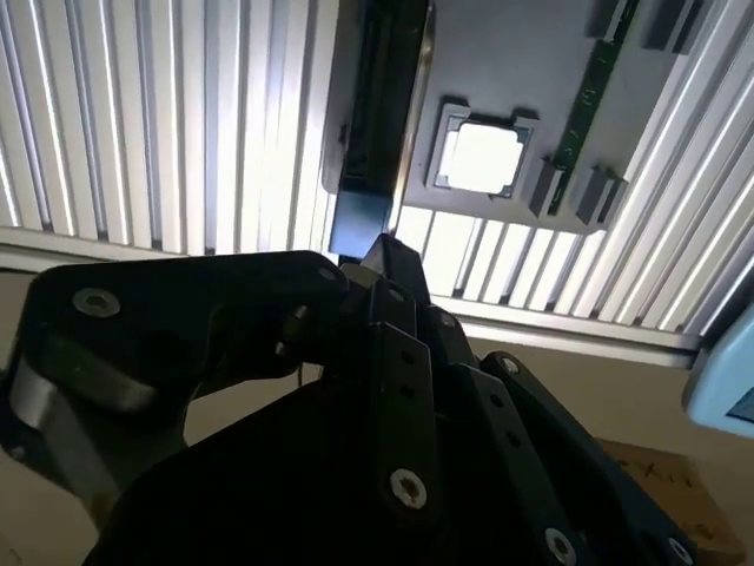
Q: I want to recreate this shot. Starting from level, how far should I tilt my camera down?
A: 59 degrees
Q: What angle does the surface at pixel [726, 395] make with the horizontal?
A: 2 degrees
